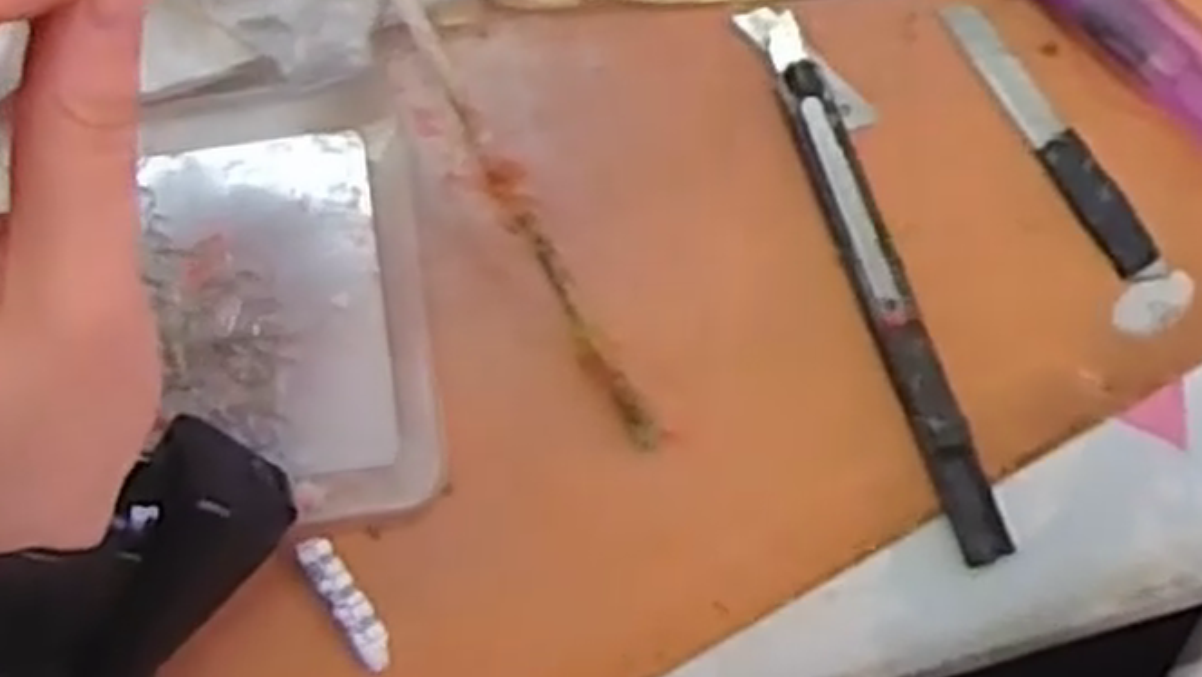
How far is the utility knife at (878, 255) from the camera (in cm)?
34.1
